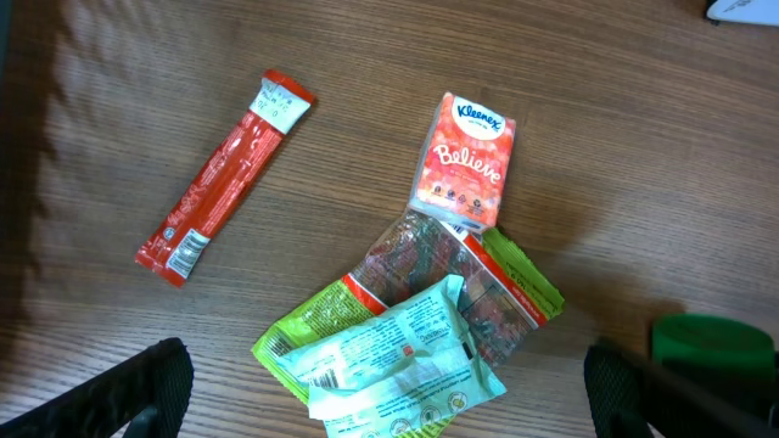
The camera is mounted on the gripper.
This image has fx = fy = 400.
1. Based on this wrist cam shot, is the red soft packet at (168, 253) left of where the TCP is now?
Yes
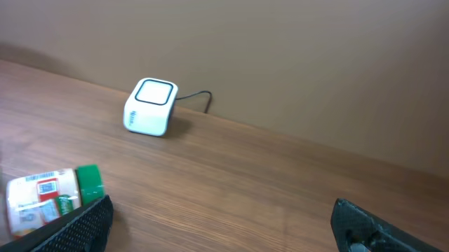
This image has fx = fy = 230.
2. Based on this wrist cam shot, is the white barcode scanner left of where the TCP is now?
Yes
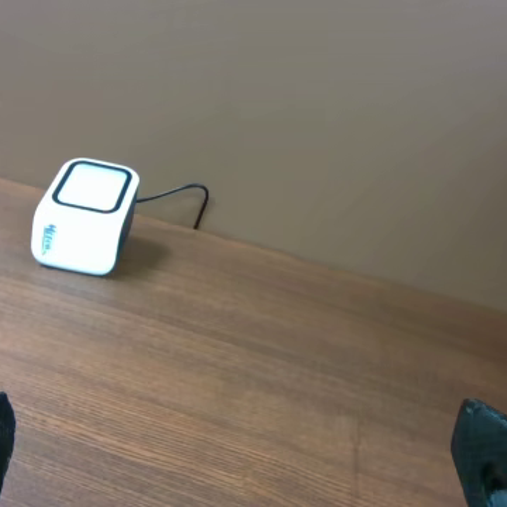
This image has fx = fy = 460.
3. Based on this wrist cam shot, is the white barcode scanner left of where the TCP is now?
Yes
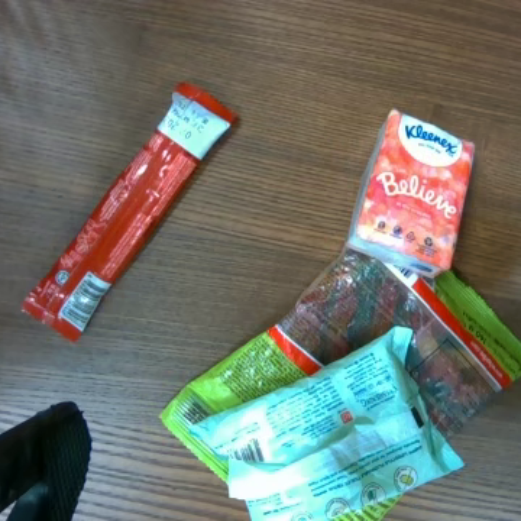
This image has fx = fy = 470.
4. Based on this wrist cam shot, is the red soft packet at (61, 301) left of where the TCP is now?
Yes
